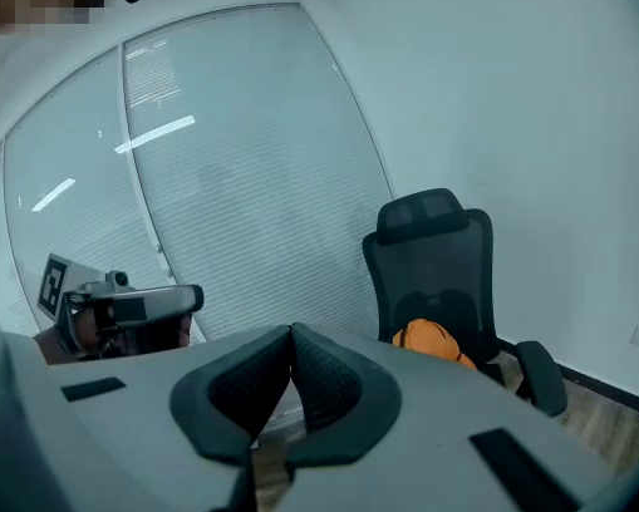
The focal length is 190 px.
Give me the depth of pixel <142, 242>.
58.1 cm.

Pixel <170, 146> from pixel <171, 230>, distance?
36.1 cm.

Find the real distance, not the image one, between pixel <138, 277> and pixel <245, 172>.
64.9 cm.

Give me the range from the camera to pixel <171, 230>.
62.4 cm.

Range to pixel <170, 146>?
55.8 cm.

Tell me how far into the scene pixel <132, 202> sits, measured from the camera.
53.8 cm.

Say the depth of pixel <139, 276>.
59.6 cm.

